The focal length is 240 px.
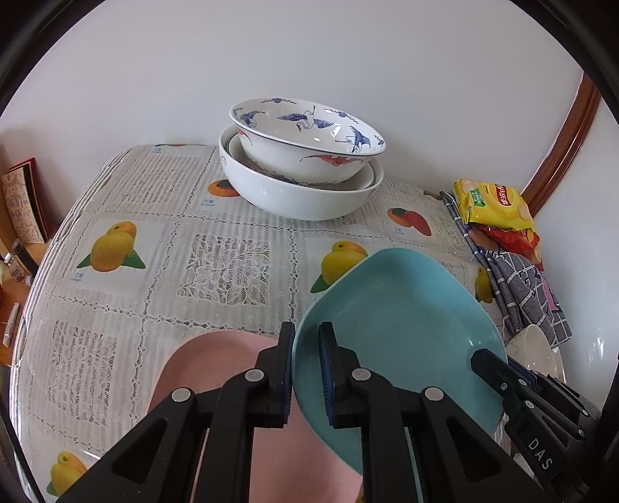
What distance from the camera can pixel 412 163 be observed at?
40.0cm

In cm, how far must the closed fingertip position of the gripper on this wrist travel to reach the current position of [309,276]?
9.8

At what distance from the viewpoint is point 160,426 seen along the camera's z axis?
5.1 centimetres

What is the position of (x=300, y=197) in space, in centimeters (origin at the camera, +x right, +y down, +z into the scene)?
(-0.5, -6.4, 20.6)

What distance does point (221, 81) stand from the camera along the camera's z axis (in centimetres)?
25.4

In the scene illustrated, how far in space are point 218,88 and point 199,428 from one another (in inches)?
15.50

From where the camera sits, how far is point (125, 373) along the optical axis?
0.426ft

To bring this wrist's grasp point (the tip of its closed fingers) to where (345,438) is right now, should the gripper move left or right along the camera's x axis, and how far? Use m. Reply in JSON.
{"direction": "right", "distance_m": 0.019}

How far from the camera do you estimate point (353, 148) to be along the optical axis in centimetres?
28.2

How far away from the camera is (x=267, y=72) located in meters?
0.257

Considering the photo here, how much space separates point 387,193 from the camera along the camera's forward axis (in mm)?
370

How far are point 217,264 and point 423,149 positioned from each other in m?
0.415

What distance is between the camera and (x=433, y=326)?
0.152 meters

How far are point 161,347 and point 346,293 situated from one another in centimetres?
14.4

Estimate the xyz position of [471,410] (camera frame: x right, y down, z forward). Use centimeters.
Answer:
(11.1, 9.4, 10.9)

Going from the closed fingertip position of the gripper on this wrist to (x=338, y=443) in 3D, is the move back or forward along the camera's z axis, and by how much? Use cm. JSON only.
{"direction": "back", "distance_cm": 4.4}

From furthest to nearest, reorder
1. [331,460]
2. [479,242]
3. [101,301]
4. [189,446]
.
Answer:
[479,242]
[101,301]
[331,460]
[189,446]

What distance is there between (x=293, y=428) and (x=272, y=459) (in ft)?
0.094

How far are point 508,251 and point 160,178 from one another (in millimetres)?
647

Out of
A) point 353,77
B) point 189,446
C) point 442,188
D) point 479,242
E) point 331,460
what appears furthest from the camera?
point 442,188

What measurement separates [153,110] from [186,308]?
1.097 ft

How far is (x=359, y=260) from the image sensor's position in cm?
24.4

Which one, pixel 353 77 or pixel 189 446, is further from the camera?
pixel 353 77

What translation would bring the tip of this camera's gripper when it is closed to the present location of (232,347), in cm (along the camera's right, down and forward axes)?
(-5.1, 1.9, 2.3)

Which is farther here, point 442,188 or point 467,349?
point 442,188

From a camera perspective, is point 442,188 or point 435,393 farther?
point 442,188

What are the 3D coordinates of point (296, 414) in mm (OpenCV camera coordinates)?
(-6, 100, 143)
